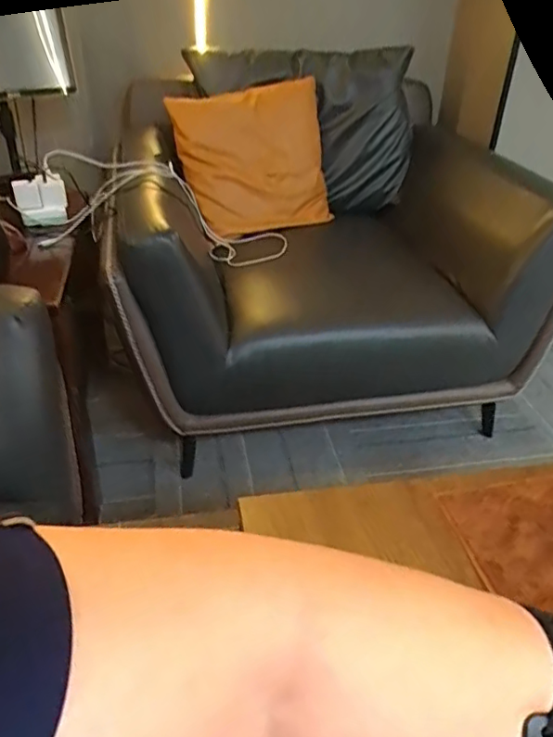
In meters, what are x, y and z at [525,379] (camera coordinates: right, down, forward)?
(0.589, 0.026, 1.397)

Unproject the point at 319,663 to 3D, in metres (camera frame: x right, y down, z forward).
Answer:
(0.016, 0.107, 0.214)

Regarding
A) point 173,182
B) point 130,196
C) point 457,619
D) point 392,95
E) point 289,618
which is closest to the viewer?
point 289,618

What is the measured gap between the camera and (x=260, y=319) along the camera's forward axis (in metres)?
1.37

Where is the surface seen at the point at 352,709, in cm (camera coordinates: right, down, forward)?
(2.8, 12.8, 22.2)

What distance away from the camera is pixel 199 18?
5.749 feet

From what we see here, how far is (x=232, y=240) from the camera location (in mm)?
1540

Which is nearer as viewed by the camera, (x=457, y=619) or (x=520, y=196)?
(x=457, y=619)

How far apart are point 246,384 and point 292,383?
0.372 ft

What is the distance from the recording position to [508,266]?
50.28 inches

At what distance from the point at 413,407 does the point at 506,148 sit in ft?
2.78

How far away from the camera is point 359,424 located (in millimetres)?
1499

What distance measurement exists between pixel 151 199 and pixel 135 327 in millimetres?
379

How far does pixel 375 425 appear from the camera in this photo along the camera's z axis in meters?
1.50

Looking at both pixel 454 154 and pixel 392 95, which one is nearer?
pixel 454 154

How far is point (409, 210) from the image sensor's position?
1549mm

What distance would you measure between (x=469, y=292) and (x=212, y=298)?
0.58 meters

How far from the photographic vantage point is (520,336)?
133.1 centimetres

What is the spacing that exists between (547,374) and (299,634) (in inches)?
68.31

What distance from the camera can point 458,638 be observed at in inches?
9.16

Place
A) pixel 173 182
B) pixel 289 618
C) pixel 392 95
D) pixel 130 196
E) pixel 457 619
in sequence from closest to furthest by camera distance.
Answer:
pixel 289 618, pixel 457 619, pixel 130 196, pixel 173 182, pixel 392 95

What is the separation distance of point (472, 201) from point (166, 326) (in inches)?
30.33

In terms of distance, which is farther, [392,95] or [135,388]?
[392,95]
